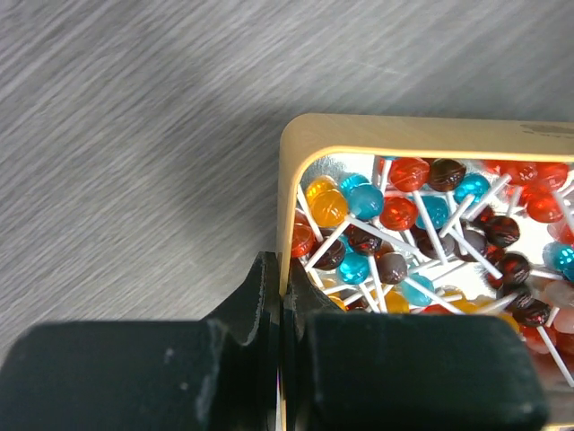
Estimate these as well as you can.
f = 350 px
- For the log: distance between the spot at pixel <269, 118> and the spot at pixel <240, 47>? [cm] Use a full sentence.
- The spot at pixel <269, 118> and the spot at pixel <240, 47> sit about 3.0 centimeters from each other.
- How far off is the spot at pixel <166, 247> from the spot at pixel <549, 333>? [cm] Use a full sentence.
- The straight-line distance between the spot at pixel <549, 333> and the spot at pixel <166, 247> is 19.9 centimeters.
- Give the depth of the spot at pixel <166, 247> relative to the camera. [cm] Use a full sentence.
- Seen from the camera, the spot at pixel <166, 247> lies at a depth of 16.5 centimeters.
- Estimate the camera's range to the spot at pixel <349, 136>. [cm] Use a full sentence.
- The scene depth at the spot at pixel <349, 136> is 11.0 centimeters.
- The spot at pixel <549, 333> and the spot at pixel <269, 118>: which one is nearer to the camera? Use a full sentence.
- Comparing the spot at pixel <549, 333> and the spot at pixel <269, 118>, the smaller distance from the camera belongs to the spot at pixel <269, 118>.
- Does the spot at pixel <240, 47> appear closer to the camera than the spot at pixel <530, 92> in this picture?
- yes
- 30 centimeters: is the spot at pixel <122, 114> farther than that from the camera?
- no
